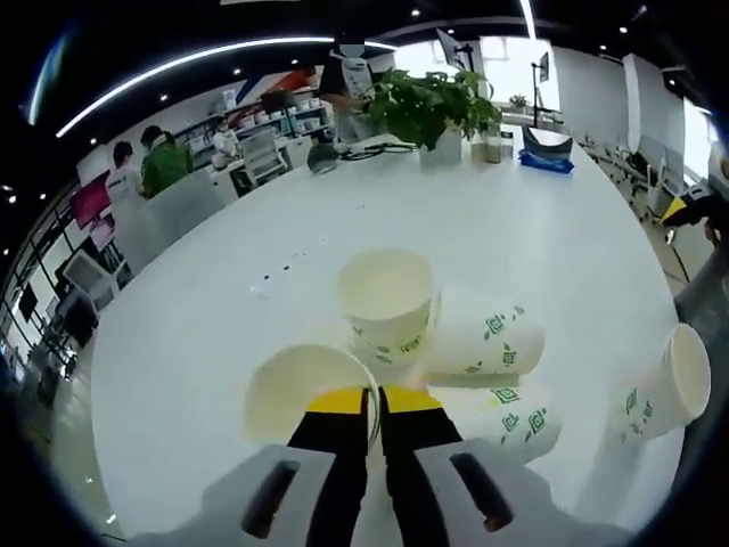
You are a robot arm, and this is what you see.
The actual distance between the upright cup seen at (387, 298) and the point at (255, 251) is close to 35.7 cm.
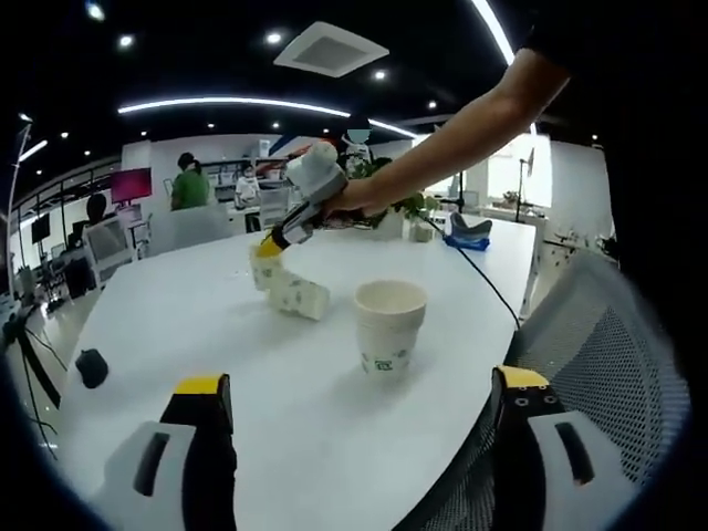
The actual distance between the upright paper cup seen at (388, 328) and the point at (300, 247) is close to 69.6 cm.
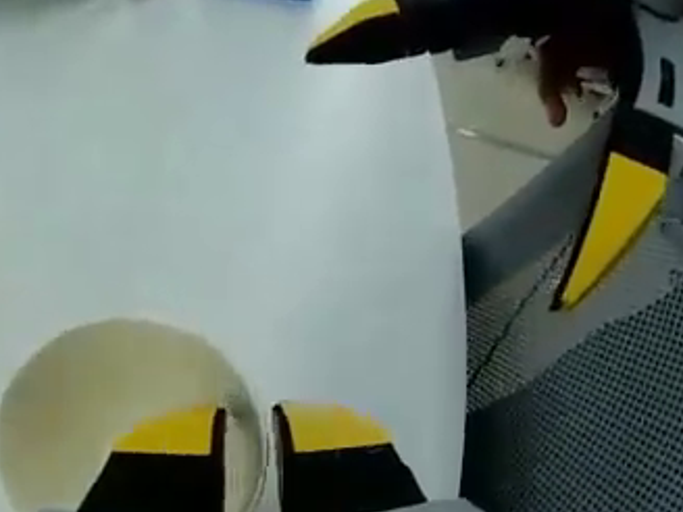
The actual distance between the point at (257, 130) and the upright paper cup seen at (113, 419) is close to 28.1 cm.
